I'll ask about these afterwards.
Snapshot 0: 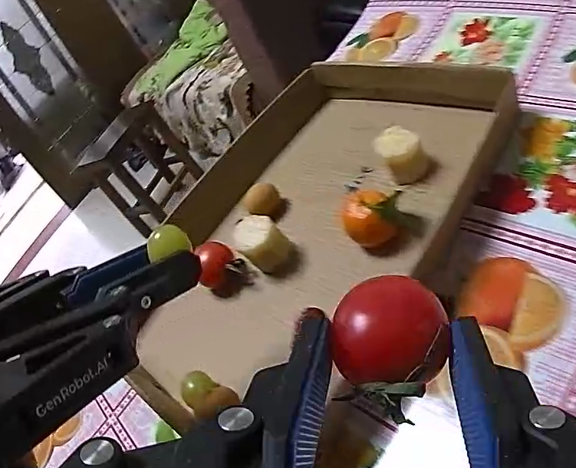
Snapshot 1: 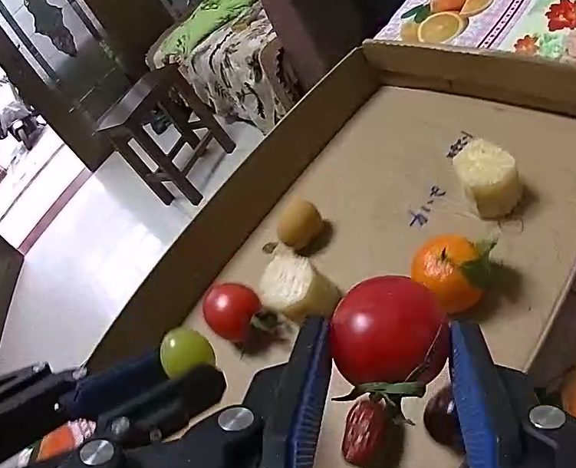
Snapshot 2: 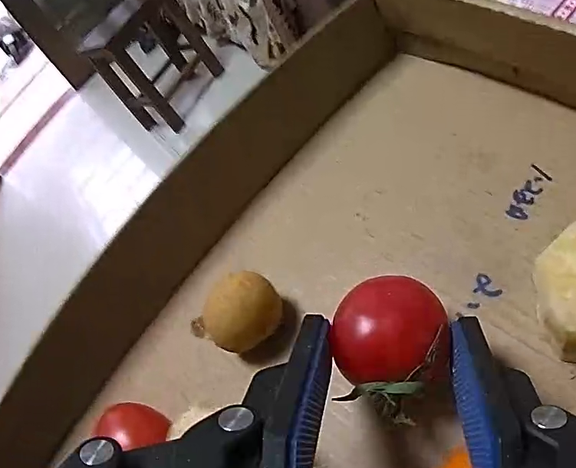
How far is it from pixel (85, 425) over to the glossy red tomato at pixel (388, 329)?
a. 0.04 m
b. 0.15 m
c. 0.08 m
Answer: b
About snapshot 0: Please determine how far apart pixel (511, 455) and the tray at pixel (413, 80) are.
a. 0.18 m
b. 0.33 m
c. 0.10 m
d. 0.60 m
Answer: b
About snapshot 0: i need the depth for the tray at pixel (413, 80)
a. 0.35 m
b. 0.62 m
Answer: a
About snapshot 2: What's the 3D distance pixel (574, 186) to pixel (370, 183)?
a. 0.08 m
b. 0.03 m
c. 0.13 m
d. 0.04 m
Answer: a
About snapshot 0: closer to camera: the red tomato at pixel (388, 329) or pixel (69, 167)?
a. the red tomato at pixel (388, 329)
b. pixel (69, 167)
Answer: a
